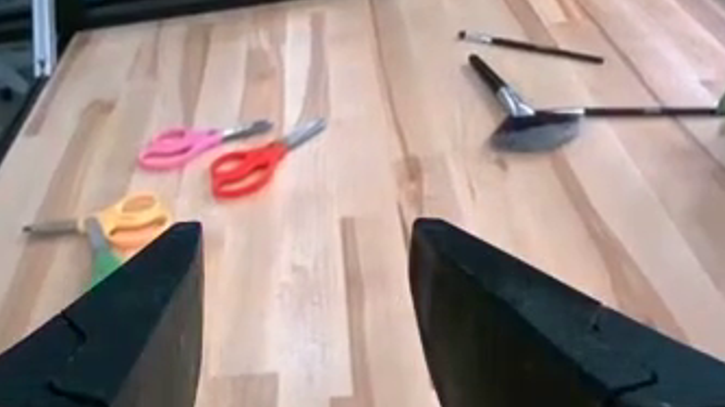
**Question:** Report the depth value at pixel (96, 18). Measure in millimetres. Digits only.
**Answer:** 845

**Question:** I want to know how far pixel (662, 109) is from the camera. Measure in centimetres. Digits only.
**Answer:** 60.1

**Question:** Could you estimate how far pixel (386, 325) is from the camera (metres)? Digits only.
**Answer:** 0.456

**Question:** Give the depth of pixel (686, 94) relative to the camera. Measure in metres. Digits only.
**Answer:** 0.617

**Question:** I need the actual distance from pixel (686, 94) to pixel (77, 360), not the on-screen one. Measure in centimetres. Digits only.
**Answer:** 63.1

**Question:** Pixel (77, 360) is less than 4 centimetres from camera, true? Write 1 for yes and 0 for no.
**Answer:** 0

